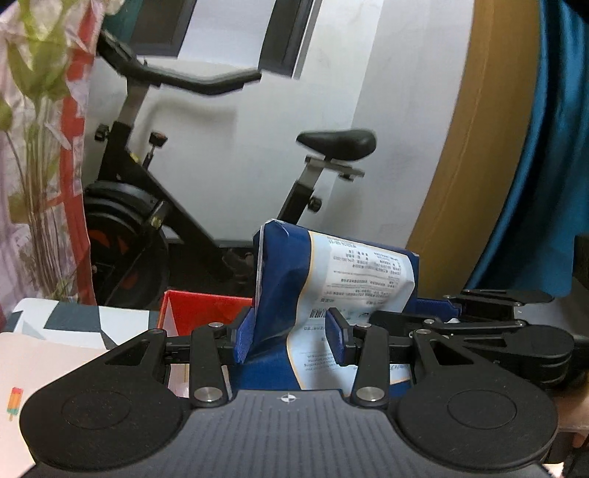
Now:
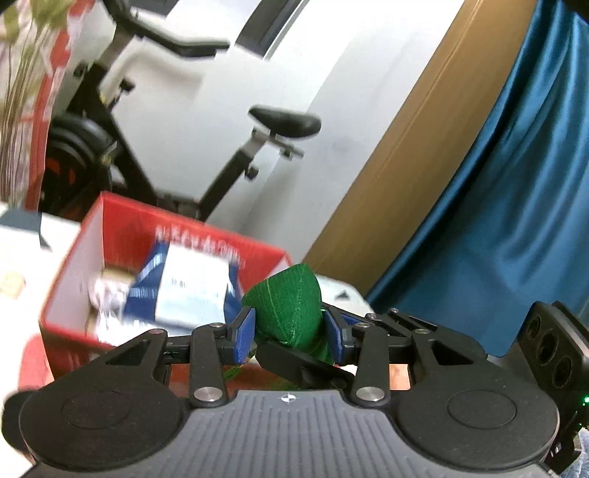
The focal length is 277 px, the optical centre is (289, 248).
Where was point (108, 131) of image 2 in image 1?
[150, 190]
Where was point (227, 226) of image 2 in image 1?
hidden
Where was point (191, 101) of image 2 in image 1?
[230, 140]
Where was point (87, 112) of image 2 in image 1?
[121, 175]
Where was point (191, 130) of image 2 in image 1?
[238, 169]
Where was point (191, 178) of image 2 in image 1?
[250, 222]
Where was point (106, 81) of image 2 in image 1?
[133, 138]
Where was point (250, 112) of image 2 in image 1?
[298, 140]
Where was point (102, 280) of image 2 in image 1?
hidden
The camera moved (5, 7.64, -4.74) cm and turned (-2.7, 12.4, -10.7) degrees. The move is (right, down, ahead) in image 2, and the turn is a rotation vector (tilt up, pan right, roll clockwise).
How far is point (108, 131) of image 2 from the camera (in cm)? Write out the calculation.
Same point in image 1: (150, 190)
Lens distortion: too large to triangulate
Depth ≈ 65.7 cm
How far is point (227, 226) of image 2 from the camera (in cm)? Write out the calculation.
Same point in image 1: hidden, so can't triangulate
Depth ≈ 135.8 cm
